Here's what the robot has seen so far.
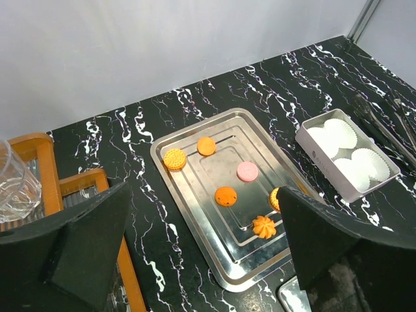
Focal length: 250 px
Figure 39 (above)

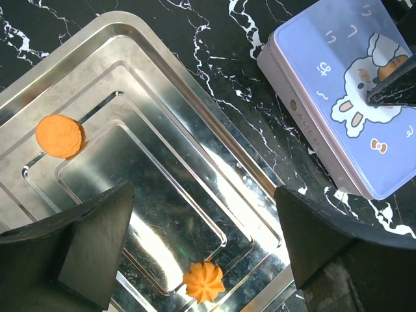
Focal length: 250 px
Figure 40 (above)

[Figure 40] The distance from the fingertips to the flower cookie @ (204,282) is 15.3cm.
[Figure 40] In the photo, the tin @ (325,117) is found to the right of the gripper.
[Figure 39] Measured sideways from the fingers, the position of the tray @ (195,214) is 2.5cm left.
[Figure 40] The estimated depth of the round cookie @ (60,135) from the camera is 25.0cm.
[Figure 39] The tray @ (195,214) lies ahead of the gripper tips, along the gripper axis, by 15.2cm.
